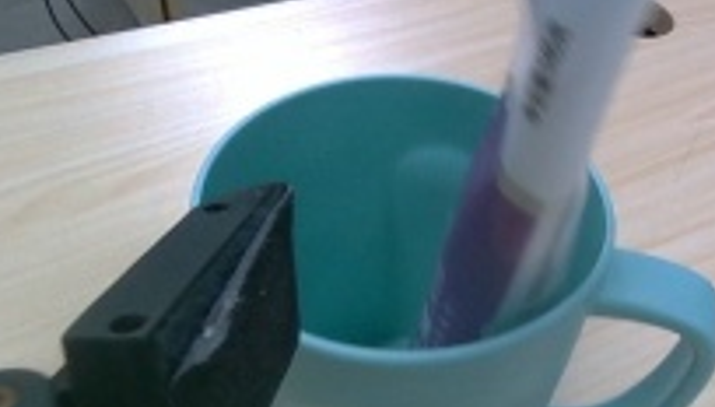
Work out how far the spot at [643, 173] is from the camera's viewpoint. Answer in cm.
31.7

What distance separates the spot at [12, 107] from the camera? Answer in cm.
34.8

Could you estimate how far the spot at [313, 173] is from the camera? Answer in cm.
20.1

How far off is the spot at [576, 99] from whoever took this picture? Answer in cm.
11.1

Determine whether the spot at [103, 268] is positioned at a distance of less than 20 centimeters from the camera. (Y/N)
N

